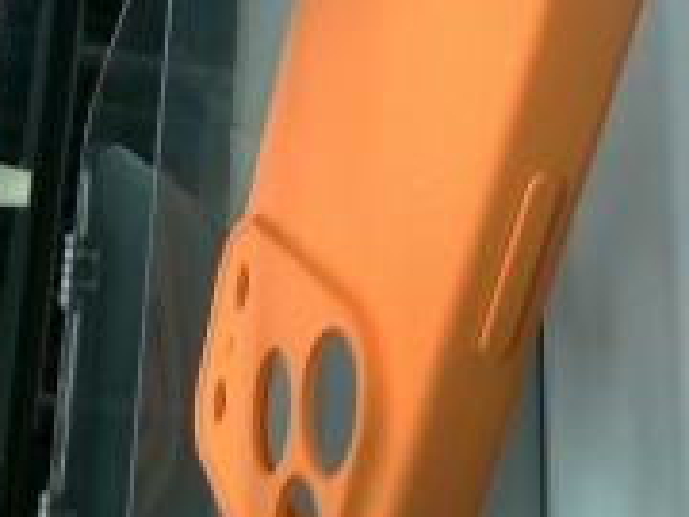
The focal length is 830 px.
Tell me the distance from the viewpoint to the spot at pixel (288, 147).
Approximately 13.3 cm.
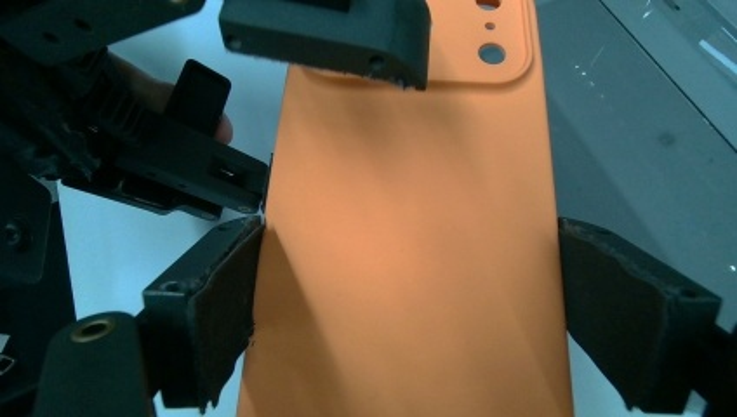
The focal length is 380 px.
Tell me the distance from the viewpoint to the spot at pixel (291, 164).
Approximately 8.8 cm.
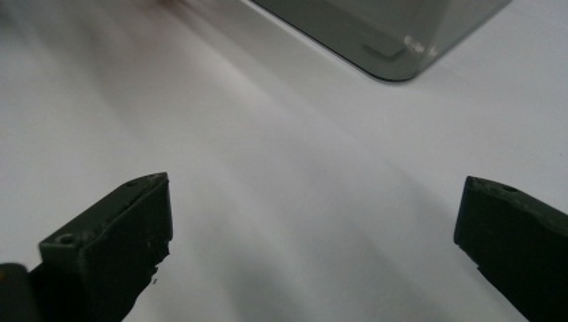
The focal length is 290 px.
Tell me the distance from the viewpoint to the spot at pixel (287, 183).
Approximately 13.8 cm.
